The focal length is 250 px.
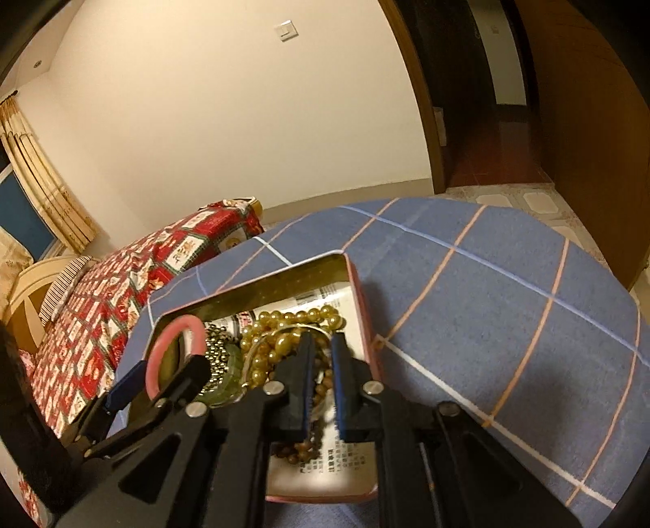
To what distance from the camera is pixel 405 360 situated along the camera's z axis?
0.14m

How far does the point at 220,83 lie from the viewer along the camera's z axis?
0.92 m

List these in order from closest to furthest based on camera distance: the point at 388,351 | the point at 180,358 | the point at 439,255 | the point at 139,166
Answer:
the point at 388,351 < the point at 439,255 < the point at 180,358 < the point at 139,166

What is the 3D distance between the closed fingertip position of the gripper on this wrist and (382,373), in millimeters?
50

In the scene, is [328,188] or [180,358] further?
[328,188]

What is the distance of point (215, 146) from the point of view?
48.10 inches

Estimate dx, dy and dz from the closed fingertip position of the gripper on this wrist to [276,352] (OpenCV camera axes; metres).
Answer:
(-0.030, 0.015, 0.035)

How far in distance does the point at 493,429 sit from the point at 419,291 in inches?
4.34

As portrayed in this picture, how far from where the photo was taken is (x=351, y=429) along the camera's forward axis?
0.212 feet

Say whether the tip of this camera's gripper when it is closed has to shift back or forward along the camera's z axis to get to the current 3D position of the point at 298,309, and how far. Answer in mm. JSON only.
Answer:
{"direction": "forward", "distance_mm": 72}

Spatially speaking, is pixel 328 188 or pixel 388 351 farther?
pixel 328 188

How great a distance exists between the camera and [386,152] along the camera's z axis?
110.3cm

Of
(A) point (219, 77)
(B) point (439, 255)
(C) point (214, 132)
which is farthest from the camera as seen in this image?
(C) point (214, 132)

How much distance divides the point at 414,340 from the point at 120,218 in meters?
2.48

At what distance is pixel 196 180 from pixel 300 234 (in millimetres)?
1514

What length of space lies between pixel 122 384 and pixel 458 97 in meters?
2.93

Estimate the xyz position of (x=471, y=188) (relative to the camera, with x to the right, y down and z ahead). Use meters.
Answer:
(0.847, -0.490, 1.124)

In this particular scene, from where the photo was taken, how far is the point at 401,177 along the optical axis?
1.20m

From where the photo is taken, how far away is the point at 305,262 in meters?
0.18

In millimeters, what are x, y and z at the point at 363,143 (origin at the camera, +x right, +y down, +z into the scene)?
(228, -663, 1091)

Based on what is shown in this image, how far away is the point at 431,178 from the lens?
114.7 cm

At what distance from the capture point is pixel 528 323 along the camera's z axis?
0.376 feet

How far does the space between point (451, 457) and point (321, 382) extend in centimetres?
10.3

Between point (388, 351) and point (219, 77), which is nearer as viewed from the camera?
point (388, 351)

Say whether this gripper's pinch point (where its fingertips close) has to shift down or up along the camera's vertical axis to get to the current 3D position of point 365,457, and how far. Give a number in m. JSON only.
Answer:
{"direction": "down", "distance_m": 0.062}

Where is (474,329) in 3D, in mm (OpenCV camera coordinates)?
(100, 33, 134)

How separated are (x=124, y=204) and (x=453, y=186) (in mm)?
2562
